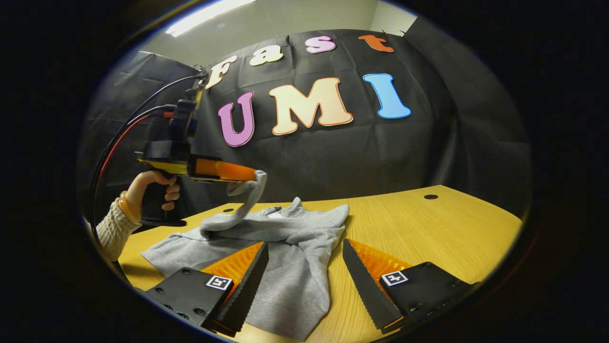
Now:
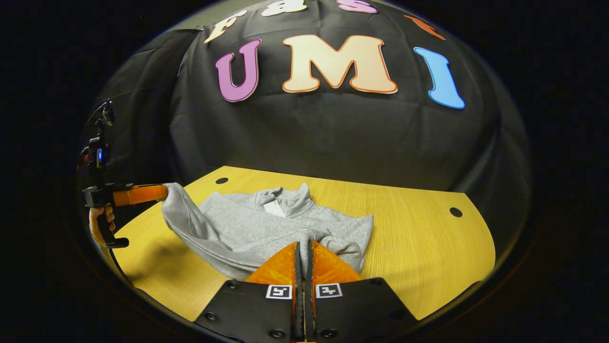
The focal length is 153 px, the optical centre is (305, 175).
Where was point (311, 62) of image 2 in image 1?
[290, 109]
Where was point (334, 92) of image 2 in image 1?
[309, 130]
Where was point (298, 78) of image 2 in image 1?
[282, 123]
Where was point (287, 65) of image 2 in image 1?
[274, 113]
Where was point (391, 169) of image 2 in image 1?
[363, 180]
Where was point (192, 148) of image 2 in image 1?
[198, 186]
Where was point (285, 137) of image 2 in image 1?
[277, 170]
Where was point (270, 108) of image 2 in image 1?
[265, 149]
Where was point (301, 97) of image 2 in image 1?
[286, 138]
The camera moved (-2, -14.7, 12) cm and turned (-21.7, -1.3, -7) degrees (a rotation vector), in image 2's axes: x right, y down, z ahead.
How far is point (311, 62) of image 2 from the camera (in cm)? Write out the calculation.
Match in image 1: (290, 109)
Lens distortion: too large to triangulate
Depth by eye: about 35.7 cm
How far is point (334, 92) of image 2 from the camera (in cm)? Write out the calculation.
Match in image 1: (309, 130)
Lens distortion: too large to triangulate
Depth by eye: about 39.6 cm
